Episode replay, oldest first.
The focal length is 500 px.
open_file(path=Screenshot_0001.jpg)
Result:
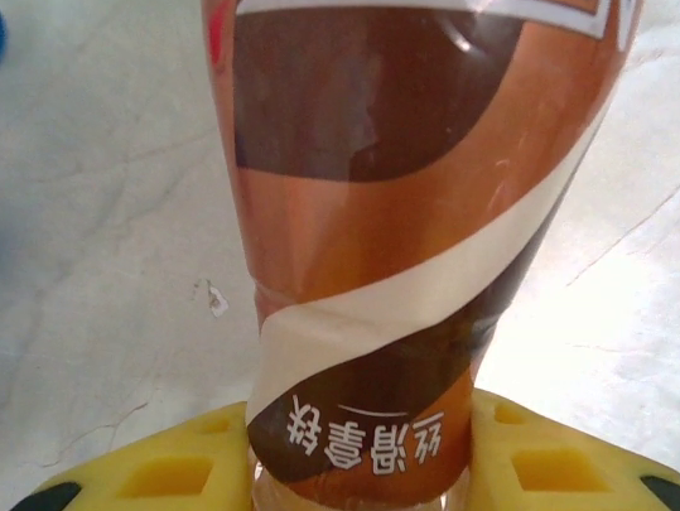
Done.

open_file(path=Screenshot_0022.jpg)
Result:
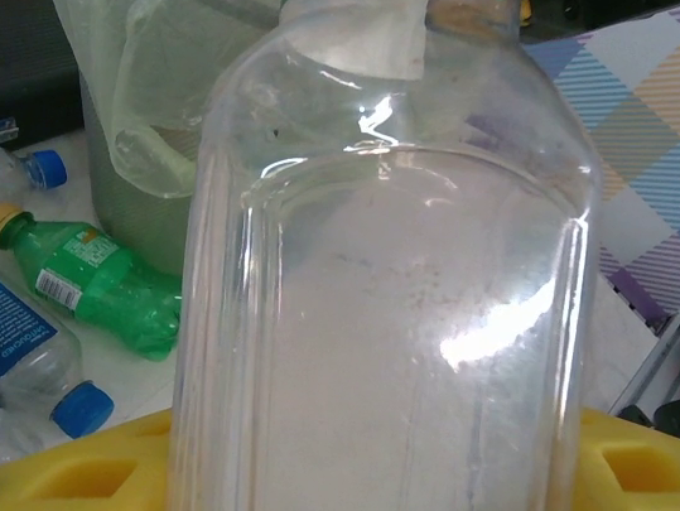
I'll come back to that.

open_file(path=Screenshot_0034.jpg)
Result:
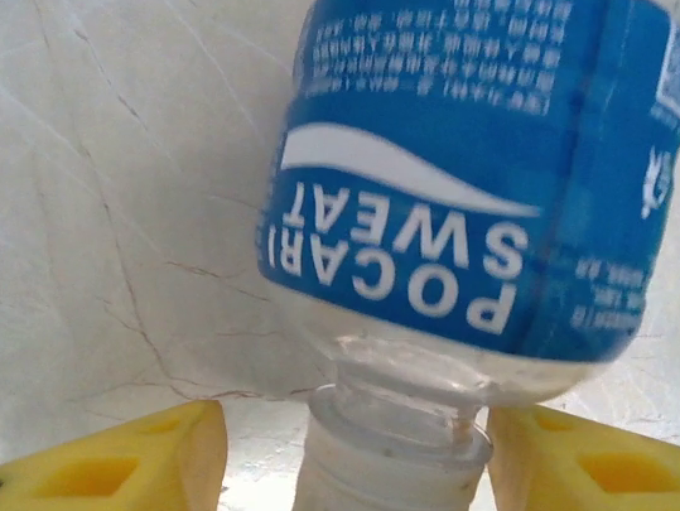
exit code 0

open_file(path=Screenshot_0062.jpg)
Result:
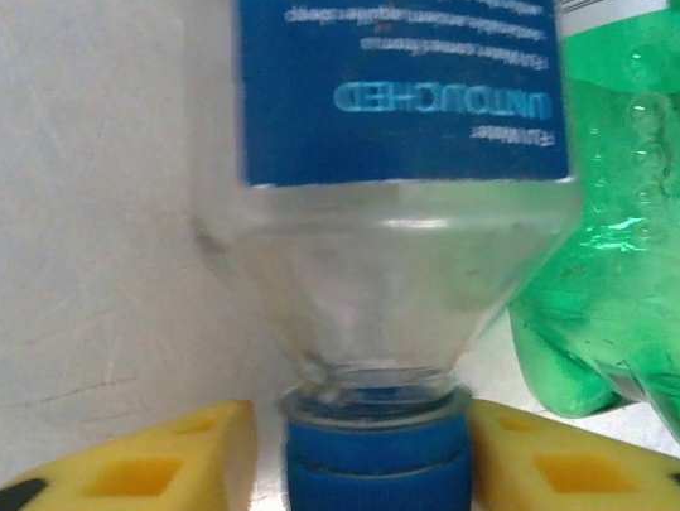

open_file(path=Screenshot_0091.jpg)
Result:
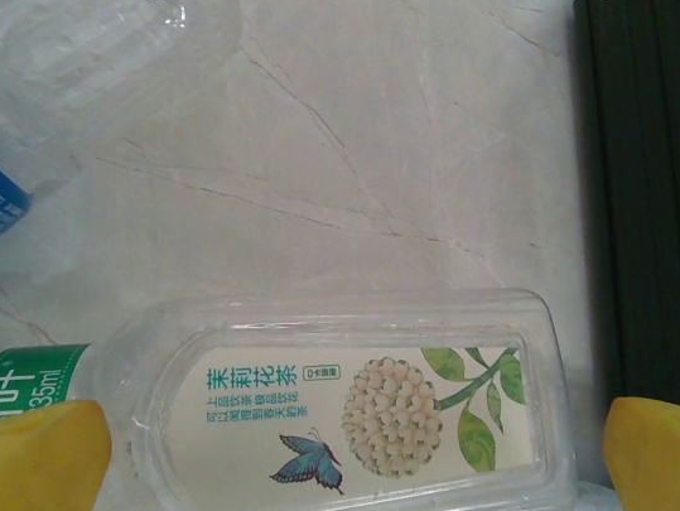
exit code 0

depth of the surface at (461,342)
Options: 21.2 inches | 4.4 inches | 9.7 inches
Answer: 4.4 inches
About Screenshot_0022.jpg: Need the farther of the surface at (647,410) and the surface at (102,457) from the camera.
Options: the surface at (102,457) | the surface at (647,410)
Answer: the surface at (647,410)
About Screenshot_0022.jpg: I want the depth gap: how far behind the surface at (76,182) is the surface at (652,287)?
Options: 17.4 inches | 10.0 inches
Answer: 10.0 inches
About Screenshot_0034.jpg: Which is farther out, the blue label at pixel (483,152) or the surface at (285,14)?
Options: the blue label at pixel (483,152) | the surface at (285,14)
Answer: the surface at (285,14)
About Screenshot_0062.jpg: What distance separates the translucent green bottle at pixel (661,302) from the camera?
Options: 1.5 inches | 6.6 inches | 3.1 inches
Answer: 3.1 inches
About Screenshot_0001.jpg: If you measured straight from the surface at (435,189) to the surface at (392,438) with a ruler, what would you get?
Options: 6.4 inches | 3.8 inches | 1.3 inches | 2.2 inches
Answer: 1.3 inches
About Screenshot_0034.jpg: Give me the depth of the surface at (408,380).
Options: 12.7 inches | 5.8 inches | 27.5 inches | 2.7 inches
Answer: 2.7 inches
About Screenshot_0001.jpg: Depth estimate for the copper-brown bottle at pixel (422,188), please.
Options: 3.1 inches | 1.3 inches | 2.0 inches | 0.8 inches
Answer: 2.0 inches
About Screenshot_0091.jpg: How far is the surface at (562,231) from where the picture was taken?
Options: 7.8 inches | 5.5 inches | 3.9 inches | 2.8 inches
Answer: 7.8 inches
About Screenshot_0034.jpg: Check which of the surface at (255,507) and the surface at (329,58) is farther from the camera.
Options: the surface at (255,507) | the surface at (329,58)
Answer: the surface at (255,507)
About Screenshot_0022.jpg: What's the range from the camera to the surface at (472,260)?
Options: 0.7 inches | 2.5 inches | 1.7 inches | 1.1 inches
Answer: 2.5 inches
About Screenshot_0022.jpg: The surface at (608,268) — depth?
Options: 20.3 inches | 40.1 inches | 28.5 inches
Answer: 28.5 inches
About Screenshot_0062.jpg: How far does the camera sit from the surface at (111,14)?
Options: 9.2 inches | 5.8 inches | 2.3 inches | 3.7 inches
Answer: 3.7 inches
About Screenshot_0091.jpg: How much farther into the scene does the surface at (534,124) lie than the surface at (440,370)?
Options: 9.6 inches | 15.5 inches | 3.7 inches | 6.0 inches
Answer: 3.7 inches
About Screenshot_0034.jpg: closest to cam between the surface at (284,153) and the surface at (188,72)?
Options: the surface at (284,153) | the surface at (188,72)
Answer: the surface at (284,153)
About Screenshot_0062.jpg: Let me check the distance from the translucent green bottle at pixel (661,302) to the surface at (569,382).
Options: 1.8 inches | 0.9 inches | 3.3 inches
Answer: 0.9 inches
